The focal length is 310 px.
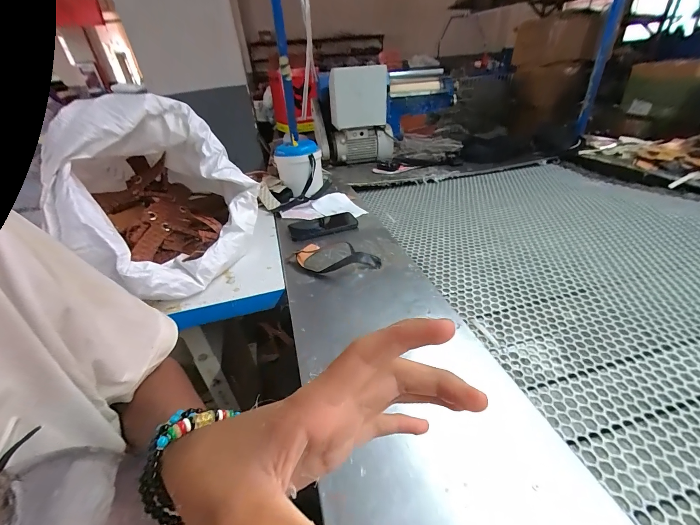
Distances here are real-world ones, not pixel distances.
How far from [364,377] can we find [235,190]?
23.08 inches

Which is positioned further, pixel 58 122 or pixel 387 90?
pixel 387 90

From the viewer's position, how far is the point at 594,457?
1.033 ft

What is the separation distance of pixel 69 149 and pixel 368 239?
0.514 m

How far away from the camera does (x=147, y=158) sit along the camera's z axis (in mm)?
685

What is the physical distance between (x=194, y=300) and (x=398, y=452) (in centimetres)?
41.5

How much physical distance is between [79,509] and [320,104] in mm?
1259

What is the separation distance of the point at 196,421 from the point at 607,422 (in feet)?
1.374

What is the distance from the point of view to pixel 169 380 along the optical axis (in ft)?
1.036

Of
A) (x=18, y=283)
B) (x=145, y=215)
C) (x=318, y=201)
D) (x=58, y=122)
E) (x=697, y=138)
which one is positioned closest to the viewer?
(x=18, y=283)

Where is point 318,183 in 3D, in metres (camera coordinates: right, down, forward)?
(-0.095, -0.243, 0.940)

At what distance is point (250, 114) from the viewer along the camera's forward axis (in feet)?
5.627

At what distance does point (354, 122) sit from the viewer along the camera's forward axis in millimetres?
1391

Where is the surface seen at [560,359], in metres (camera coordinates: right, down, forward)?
(0.283, 0.131, 0.414)

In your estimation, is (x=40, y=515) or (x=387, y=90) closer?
(x=40, y=515)

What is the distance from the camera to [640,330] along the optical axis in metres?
0.445

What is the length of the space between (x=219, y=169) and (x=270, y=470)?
0.578 m

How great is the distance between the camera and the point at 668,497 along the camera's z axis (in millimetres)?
283

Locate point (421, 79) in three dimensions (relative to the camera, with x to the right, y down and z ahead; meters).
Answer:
(0.311, -0.792, 1.332)

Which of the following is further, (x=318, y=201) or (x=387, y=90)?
(x=387, y=90)

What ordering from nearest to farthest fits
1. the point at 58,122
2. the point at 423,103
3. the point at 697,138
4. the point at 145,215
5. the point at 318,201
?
1. the point at 58,122
2. the point at 145,215
3. the point at 318,201
4. the point at 697,138
5. the point at 423,103

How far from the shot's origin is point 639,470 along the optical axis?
30.2 cm

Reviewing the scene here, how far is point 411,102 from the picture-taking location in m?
1.328
